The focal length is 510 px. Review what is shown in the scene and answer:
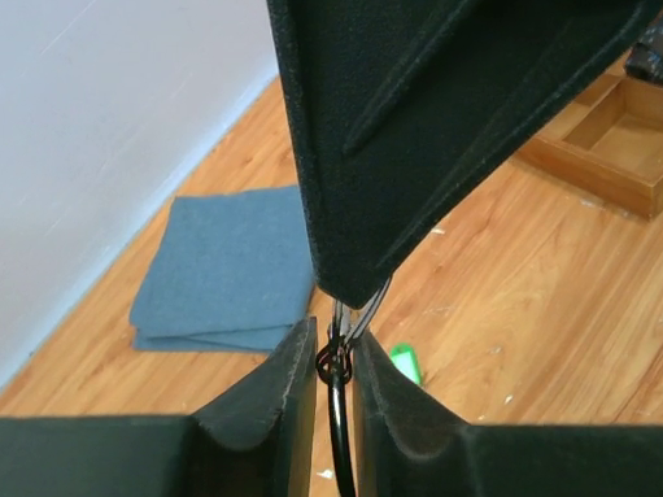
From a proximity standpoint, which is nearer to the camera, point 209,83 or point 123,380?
point 123,380

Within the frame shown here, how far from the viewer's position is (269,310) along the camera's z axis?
53.5 centimetres

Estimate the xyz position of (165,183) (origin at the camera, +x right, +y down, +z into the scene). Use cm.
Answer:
(-25.3, -9.8, 77.8)

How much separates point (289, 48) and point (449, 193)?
0.041 meters

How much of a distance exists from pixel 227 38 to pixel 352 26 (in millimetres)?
744

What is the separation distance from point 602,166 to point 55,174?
647 mm

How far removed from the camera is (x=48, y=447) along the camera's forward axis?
32 mm

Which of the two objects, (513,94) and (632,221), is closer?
(513,94)

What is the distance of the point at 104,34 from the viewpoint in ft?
2.155

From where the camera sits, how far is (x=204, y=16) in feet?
2.392

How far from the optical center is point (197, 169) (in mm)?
772

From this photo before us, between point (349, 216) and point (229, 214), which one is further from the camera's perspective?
point (229, 214)

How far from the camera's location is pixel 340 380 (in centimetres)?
12.4

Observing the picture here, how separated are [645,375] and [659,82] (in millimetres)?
243

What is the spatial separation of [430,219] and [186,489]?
0.264ft

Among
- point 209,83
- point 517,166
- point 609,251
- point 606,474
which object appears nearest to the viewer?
point 606,474

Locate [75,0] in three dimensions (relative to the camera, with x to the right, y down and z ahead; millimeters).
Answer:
(-309, -299, 624)

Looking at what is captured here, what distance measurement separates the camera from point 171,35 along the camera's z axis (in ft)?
2.332

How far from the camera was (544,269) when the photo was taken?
0.439m

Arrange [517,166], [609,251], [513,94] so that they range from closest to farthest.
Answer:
[513,94] → [609,251] → [517,166]

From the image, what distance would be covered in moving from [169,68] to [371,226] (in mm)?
706

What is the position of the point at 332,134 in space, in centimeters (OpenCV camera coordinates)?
(0.0, -2.2, 9.8)

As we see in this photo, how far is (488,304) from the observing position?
0.445m
